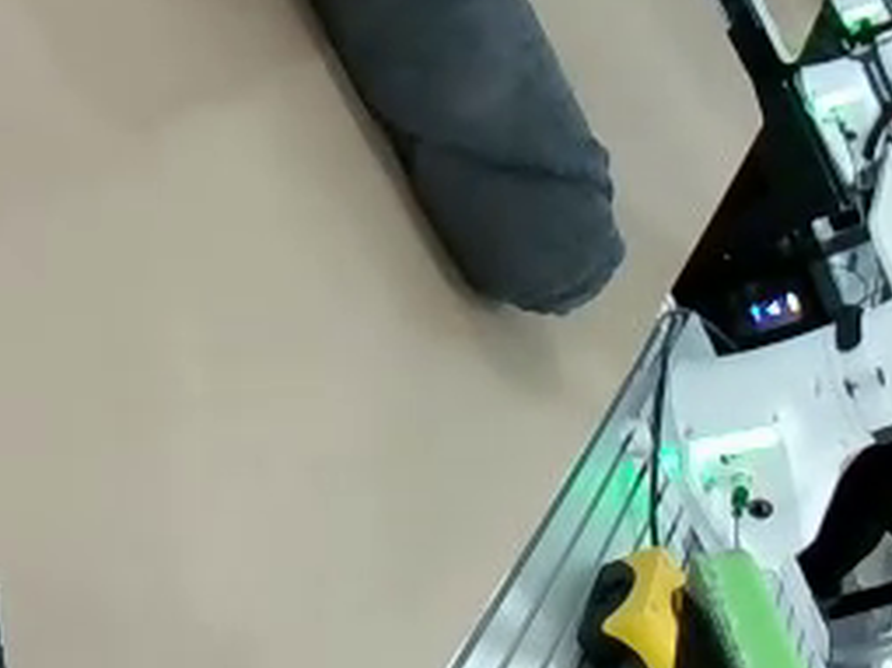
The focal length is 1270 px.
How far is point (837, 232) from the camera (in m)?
2.089
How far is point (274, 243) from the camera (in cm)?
46.4
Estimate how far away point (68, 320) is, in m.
0.369
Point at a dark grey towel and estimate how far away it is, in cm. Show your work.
Location: (421, 5)
Endpoints: (388, 134), (552, 46)
Span in the image = sqrt((552 - 388)^2 + (134 - 46)^2) = 186 px
Physical span ≈ 8.1 cm
Distance from the camera = focal length * physical span / span in the image = 1270 * 8.1 / 186 = 55.3 cm
